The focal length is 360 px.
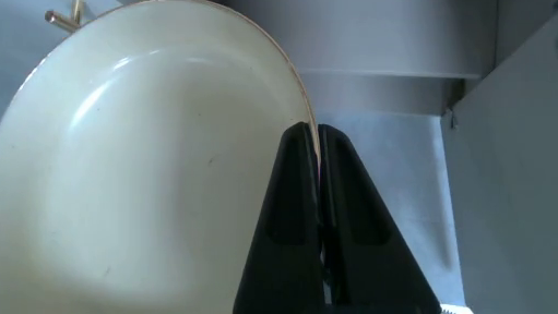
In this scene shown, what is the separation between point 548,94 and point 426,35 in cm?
24.5

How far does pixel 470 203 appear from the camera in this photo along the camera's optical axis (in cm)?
53.3

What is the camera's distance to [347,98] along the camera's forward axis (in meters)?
0.79

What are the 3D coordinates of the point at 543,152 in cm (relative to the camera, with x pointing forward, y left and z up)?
(29.4, -22.3, 0.4)

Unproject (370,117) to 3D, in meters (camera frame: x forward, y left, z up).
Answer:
(0.905, -0.233, 0.103)

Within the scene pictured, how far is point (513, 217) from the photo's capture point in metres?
0.37

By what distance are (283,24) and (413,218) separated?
57.6 cm

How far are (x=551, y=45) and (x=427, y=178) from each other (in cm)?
63.2

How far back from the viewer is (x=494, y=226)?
43.6cm

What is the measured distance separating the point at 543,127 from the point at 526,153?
43 millimetres

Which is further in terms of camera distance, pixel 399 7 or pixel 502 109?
pixel 399 7

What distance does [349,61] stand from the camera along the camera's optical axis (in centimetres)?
51.7

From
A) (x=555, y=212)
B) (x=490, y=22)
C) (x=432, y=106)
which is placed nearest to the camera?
(x=555, y=212)

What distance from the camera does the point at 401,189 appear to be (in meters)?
0.88

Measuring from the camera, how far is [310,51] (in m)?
0.53

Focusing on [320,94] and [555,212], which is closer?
[555,212]

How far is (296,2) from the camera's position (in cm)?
54.7

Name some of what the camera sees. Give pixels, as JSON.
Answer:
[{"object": "plate", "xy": [137, 157]}]
